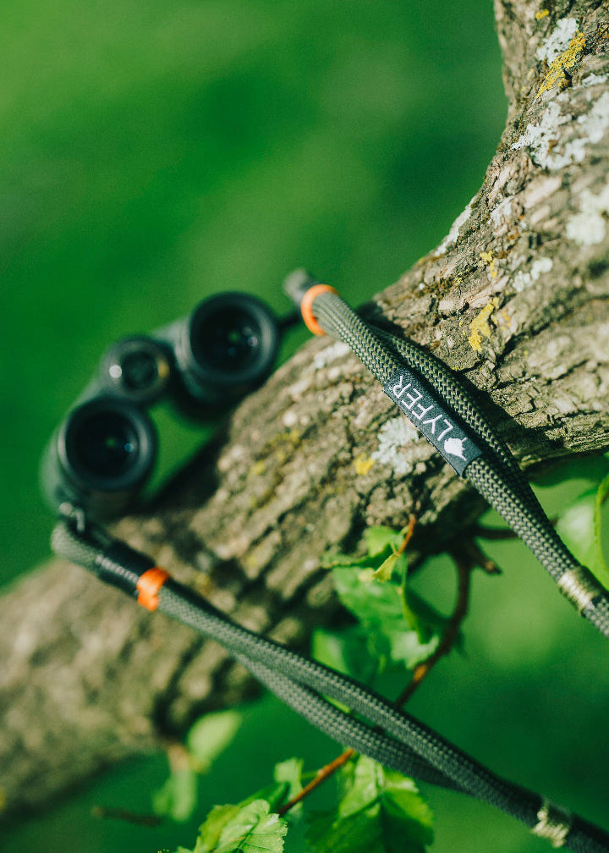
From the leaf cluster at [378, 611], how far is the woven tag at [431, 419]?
8.5 cm
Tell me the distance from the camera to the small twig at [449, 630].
32.4 cm
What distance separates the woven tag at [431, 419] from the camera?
26.5 cm
